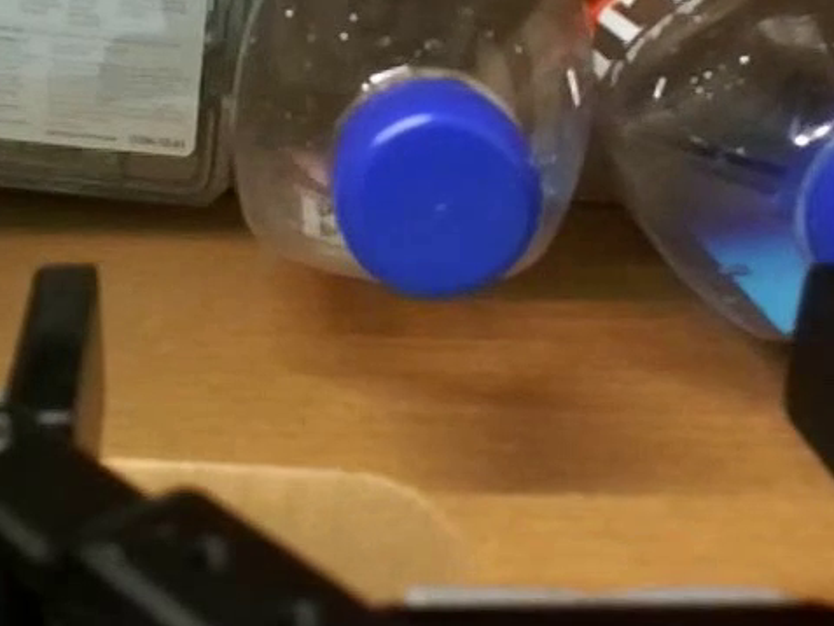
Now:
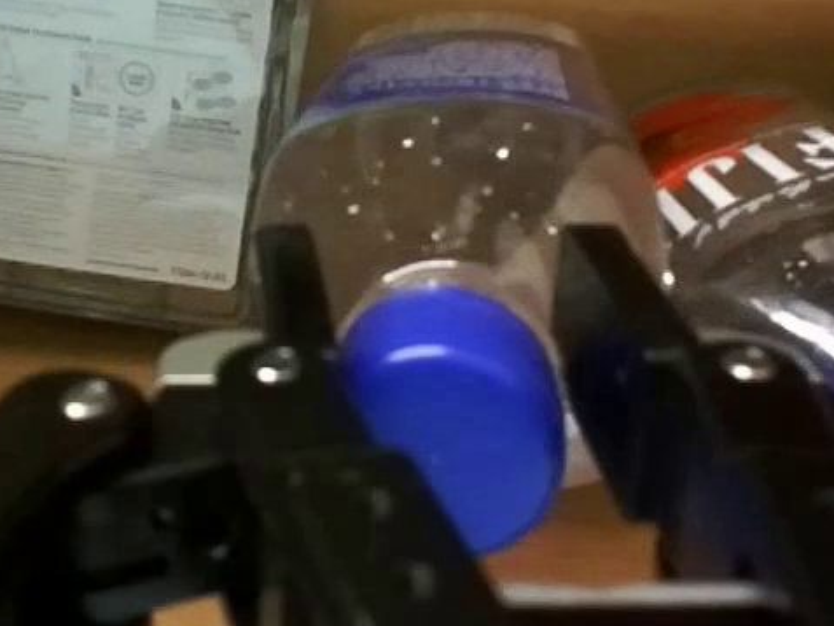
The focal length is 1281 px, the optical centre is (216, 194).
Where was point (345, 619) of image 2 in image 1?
on the gripper
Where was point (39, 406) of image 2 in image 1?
on the gripper
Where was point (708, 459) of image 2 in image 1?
on the gripper
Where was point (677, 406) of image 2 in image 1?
on the gripper
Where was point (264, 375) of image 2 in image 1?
on the gripper
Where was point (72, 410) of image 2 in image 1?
on the gripper
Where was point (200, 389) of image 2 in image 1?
on the gripper
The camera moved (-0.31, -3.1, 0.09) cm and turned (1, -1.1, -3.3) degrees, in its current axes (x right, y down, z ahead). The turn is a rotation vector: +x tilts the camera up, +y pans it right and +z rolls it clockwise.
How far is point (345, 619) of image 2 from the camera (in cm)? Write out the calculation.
In image 1: it moves with the camera, so can't triangulate
Estimated depth: about 8.6 cm
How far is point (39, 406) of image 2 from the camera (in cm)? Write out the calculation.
In image 1: it moves with the camera, so can't triangulate
Estimated depth: about 11.9 cm
